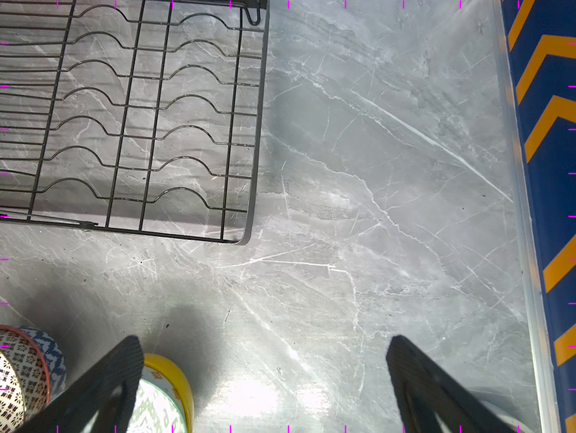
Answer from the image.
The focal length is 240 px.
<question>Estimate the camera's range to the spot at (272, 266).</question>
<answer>0.284 metres.</answer>
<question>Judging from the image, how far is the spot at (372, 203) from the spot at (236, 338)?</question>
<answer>0.216 metres.</answer>
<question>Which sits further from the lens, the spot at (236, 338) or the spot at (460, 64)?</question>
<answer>The spot at (460, 64).</answer>
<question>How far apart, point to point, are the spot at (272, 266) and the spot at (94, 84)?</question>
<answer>0.314 metres.</answer>
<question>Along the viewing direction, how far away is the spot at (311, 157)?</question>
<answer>0.302 metres.</answer>
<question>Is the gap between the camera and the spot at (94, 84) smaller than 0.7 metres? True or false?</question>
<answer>True.</answer>
